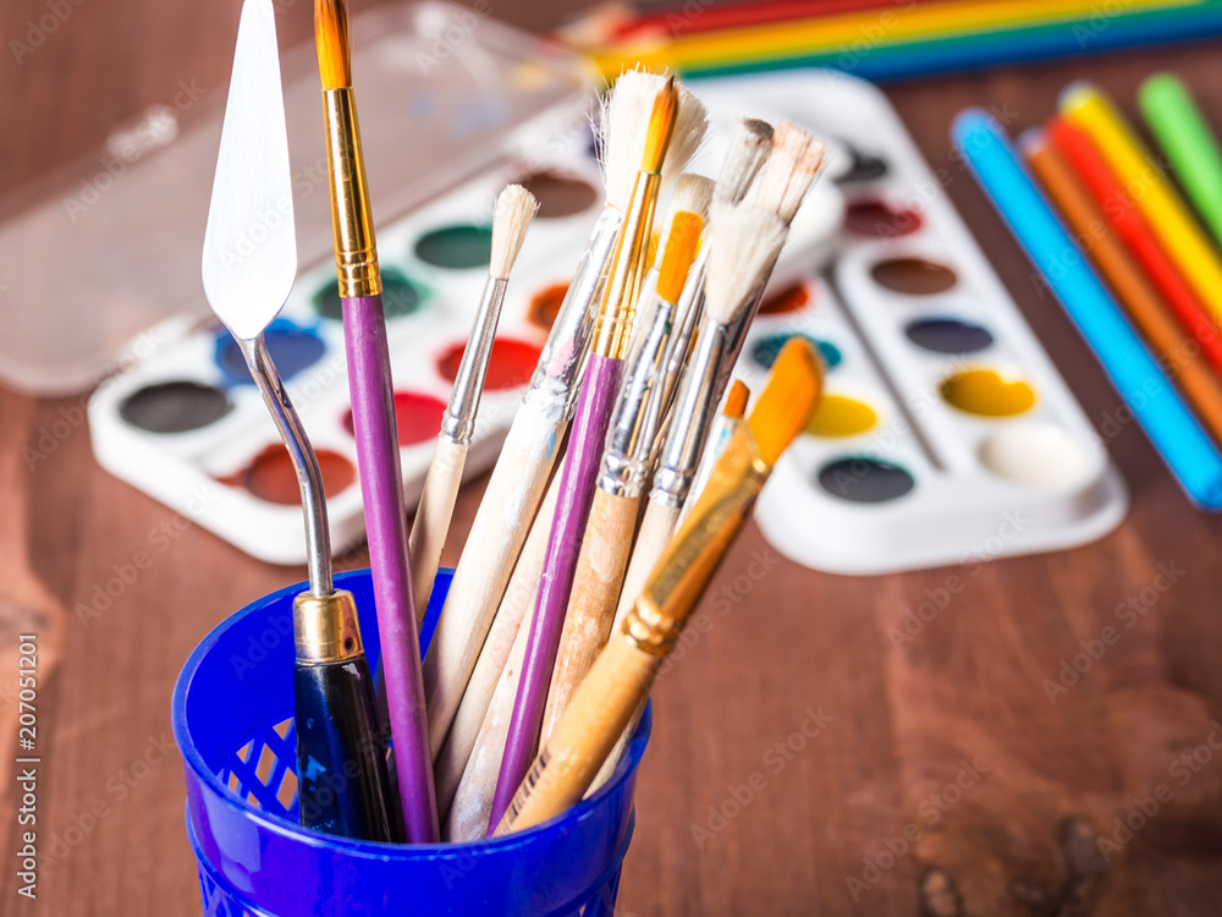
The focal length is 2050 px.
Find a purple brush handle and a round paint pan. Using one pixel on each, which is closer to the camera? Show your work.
Purple brush handle: at (391, 560), depth ≈ 32.0 cm
Round paint pan: at (1035, 456), depth ≈ 53.0 cm
Compare the depths: 32.0 < 53.0
Closer to the camera: purple brush handle
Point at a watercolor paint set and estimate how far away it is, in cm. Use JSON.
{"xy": [912, 372], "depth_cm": 54.7}
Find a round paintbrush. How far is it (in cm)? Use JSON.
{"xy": [541, 413], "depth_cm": 32.4}
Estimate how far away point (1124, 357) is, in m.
0.560
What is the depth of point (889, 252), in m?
0.597
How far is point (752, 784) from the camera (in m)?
0.441
